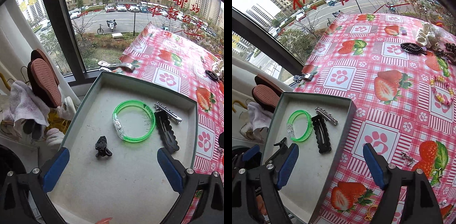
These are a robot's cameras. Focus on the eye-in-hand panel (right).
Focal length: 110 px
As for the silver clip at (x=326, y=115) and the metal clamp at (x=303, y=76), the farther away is the metal clamp.
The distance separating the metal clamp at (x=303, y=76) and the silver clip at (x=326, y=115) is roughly 17.2 cm.
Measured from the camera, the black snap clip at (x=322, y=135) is 21.6 cm away.
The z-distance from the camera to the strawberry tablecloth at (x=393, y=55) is 19.7 cm.
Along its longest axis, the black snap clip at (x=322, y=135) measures 8.2 cm.
